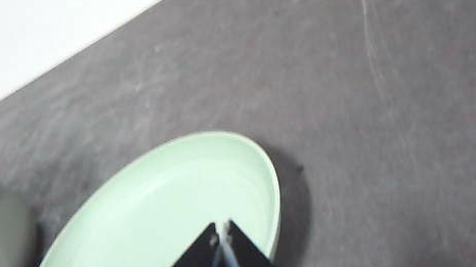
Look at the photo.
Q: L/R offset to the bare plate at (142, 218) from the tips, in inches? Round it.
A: 2 to the left
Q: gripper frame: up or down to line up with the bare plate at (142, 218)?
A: down
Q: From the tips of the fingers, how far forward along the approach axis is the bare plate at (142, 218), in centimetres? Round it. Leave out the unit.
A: 19
